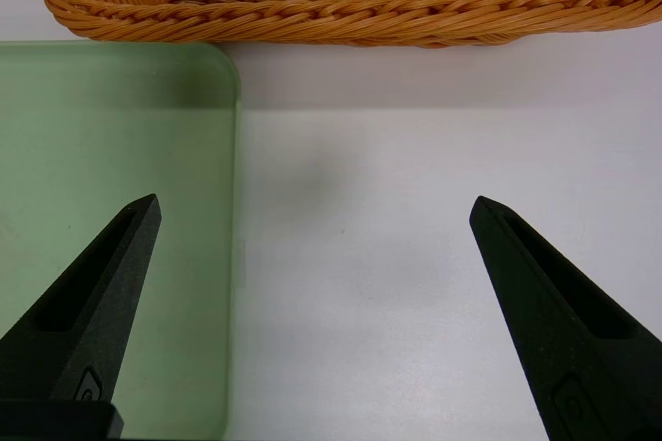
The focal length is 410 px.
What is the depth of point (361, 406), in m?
0.25
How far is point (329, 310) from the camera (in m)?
0.26
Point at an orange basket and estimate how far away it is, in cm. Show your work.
Position in the image: (432, 24)
Opposite edges: (61, 23), (647, 23)
Size in pixels = 647 - 61 = 586 px
Physical size: about 26.4 cm
Distance = focal length * physical size / size in pixels = 410 * 26.4 / 586 = 18.5 cm
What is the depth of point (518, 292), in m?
0.09
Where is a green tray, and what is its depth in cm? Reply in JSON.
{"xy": [35, 132], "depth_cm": 27.7}
